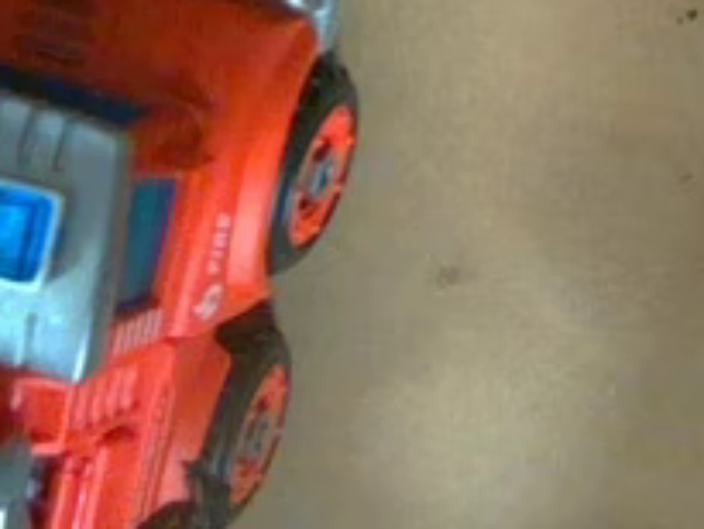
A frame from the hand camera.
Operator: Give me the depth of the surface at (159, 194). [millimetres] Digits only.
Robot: 141
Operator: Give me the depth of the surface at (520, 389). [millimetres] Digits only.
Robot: 193
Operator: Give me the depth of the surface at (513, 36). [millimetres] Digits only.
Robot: 178
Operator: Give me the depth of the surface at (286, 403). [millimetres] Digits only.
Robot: 198
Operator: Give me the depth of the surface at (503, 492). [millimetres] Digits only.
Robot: 197
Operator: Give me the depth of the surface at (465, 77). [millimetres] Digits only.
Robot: 181
